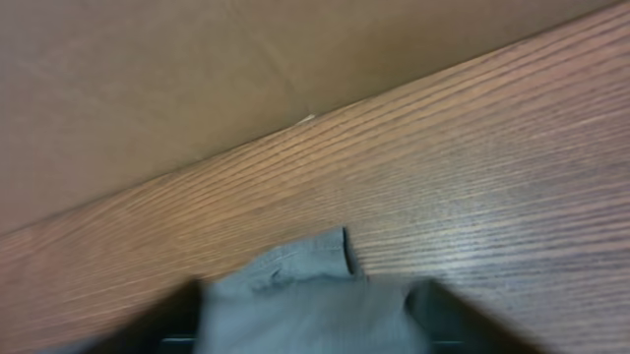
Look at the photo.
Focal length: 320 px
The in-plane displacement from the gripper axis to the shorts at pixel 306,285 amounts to 0.005 m left and 0.110 m down.
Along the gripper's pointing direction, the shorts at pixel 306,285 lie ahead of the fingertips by 0.118 m.
